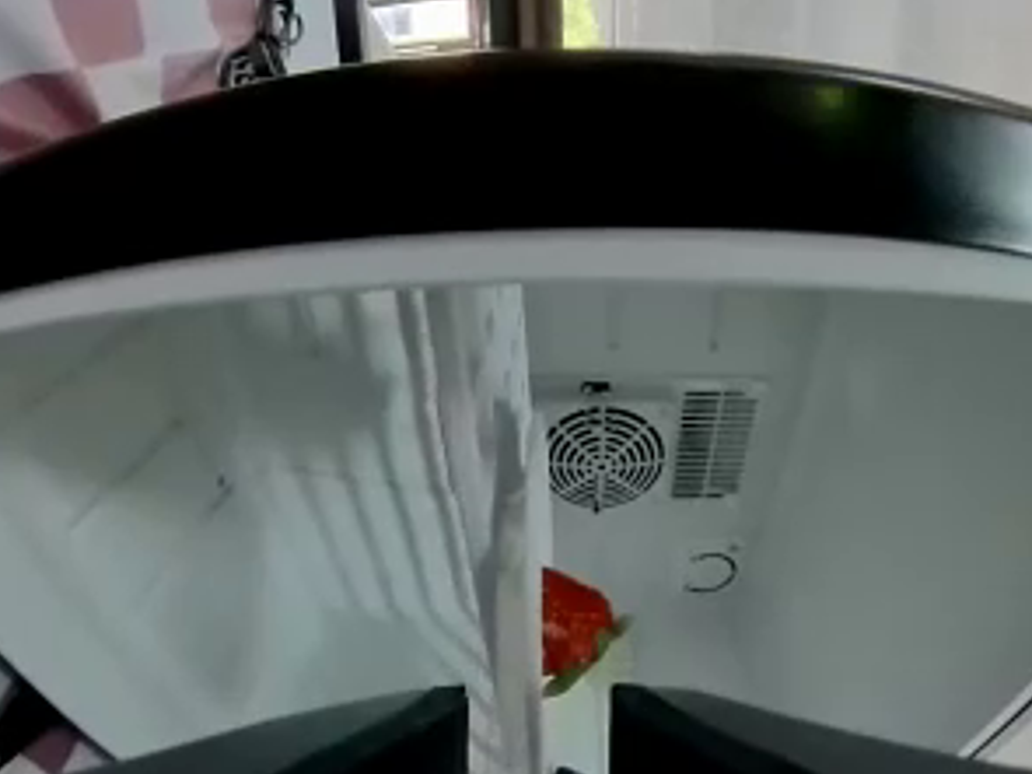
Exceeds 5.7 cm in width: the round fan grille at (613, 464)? Yes
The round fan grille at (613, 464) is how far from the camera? The range from the camera to the round fan grille at (613, 464) is 32.5 cm.
